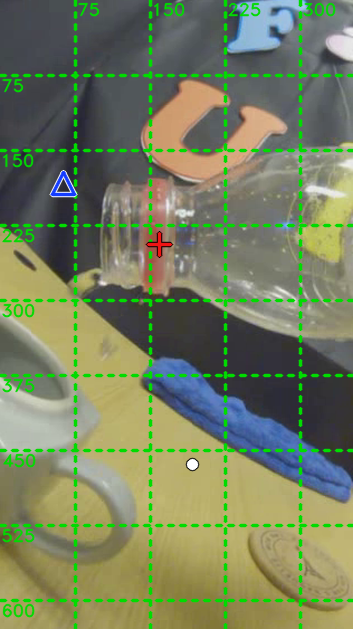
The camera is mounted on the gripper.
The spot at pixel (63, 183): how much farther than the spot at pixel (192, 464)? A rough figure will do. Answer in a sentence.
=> The depth of the spot at pixel (63, 183) minus the depth of the spot at pixel (192, 464) comes out to 38 centimetres.
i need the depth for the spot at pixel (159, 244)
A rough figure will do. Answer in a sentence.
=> In camera coordinates, the spot at pixel (159, 244) has a depth of 9 centimetres.
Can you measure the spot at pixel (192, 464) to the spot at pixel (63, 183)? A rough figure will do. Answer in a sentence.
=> The real-world distance between the spot at pixel (192, 464) and the spot at pixel (63, 183) is approximately 71 centimetres.
